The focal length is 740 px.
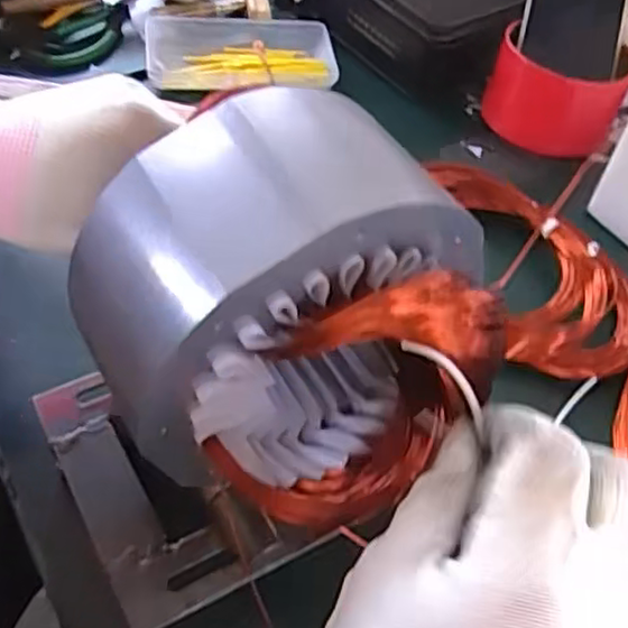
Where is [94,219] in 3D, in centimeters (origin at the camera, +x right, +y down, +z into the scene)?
(-8.3, -3.6, 27.6)

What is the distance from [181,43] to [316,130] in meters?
0.424

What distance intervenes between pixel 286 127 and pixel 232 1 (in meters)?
0.472

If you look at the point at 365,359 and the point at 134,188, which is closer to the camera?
the point at 134,188

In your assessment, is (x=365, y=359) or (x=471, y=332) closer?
(x=471, y=332)

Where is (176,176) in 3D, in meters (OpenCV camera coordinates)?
(-0.050, -0.050, 0.262)

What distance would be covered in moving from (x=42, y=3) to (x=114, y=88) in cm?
37.5

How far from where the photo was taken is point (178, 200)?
0.872 feet

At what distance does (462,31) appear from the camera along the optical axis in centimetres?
59.4

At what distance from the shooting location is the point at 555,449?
199 mm

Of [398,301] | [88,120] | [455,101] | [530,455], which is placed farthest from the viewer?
[455,101]

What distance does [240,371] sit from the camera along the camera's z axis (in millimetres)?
251

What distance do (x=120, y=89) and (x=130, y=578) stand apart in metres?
0.213

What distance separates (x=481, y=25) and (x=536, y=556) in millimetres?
516

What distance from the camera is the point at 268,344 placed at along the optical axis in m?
0.247

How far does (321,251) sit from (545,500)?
0.097 meters

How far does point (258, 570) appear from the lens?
32.7 cm

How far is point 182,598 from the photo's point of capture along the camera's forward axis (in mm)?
316

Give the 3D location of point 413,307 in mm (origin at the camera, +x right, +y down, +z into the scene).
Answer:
(32, -2, 240)

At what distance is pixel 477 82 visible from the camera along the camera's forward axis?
622mm

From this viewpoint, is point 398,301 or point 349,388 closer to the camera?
point 398,301

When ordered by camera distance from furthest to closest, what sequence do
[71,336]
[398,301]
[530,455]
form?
[71,336], [398,301], [530,455]

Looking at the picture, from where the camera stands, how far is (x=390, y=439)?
1.051ft
